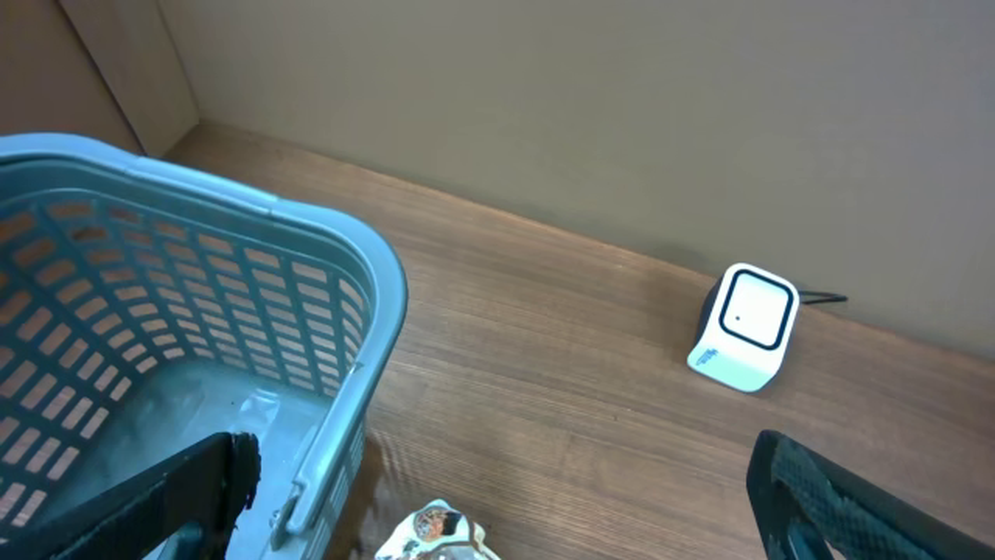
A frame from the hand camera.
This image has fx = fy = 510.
How much lateral travel brings the tool tip in line with the basket at 205,296? Use a full sentence.
Answer: The arm's lateral step to align the jaws with the basket at 205,296 is 24.0 centimetres left.
Along the gripper's forward direction, how far do the fingertips have left to the basket at 205,296? Use a full sentence.
Answer: Only counting the approach direction, the basket at 205,296 is forward of the fingertip plane by 29.2 centimetres.
